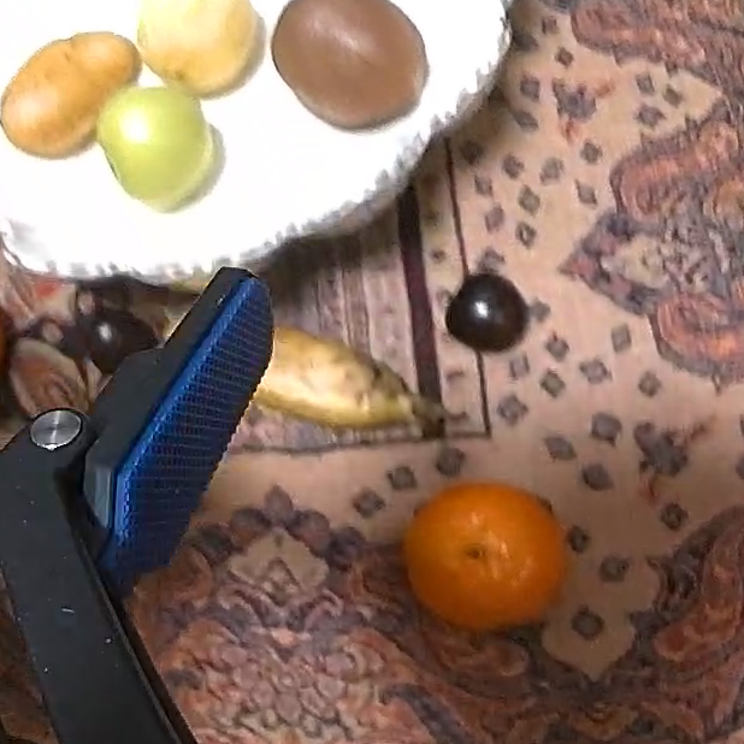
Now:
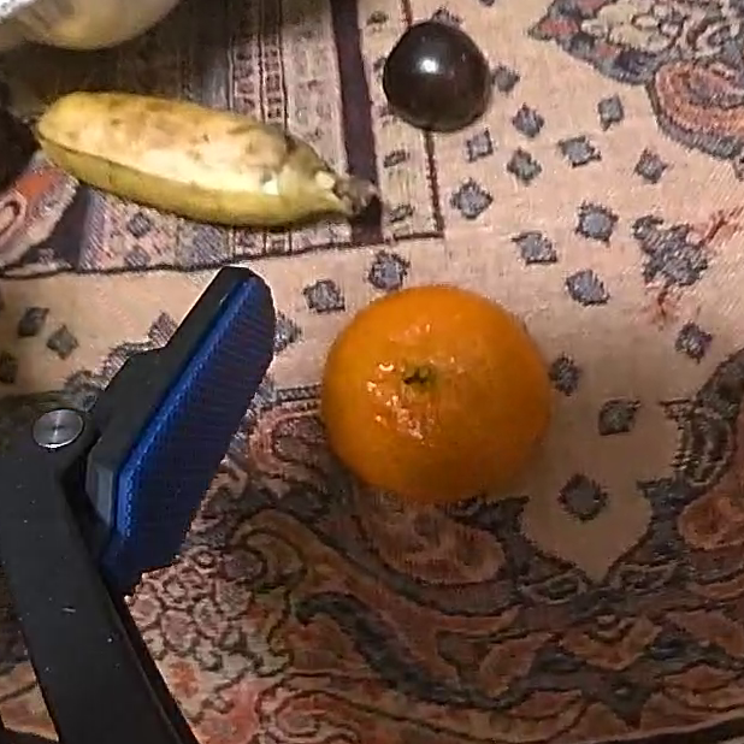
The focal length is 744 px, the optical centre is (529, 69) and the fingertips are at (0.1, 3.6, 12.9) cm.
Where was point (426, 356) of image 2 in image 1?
[478, 523]
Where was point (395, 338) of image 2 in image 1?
[455, 511]
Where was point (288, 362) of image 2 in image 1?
[374, 524]
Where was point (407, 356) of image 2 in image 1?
[464, 524]
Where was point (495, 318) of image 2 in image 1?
[528, 498]
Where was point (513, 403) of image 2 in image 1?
[539, 558]
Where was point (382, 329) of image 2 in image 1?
[445, 504]
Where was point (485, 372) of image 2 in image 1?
[519, 536]
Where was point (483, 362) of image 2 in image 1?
[518, 529]
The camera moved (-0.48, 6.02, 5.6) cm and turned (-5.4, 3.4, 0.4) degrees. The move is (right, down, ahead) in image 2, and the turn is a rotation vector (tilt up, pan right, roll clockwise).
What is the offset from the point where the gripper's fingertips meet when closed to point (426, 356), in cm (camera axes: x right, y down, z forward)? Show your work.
Match in image 1: (478, 523)
Lens distortion: too large to triangulate
Estimated depth ~ 13.3 cm
Right of the camera ~ -2.0 cm
Down from the camera ~ 5.4 cm
From the fingertips = (right, down, depth) - fingertips = (-2.0, 5.4, 13.3) - (0.1, 3.6, 12.9) = (-2.1, 1.8, 0.4) cm
Between the fingers? no
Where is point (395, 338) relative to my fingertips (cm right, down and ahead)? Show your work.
Match in image 1: (455, 511)
Lens distortion: too large to triangulate
Estimated depth ~ 13.6 cm
Right of the camera ~ -2.6 cm
Down from the camera ~ 5.2 cm
From the fingertips = (right, down, depth) - fingertips = (-2.6, 5.2, 13.6) - (0.1, 3.6, 12.9) = (-2.7, 1.6, 0.7) cm
Between the fingers? maybe
